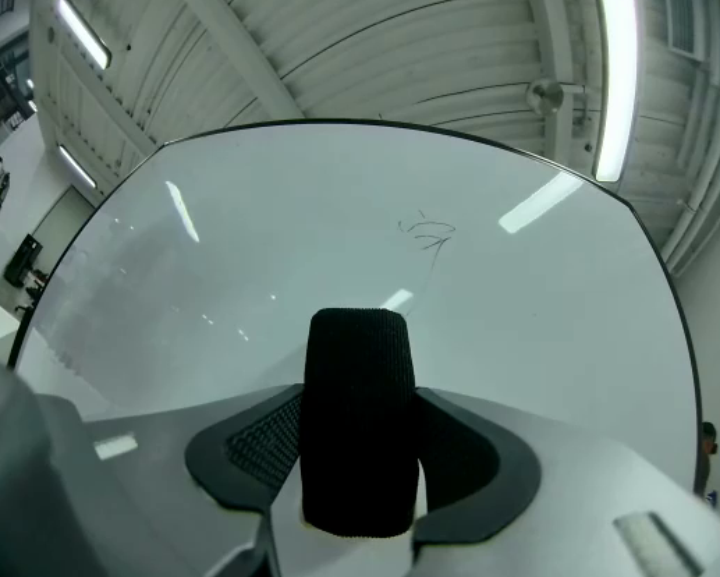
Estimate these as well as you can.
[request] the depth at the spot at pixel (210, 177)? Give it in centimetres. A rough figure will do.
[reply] 24
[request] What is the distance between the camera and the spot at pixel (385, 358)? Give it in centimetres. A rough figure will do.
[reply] 9
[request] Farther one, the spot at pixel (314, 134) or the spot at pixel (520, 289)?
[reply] spot at pixel (314, 134)
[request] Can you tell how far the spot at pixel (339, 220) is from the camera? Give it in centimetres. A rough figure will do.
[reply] 18
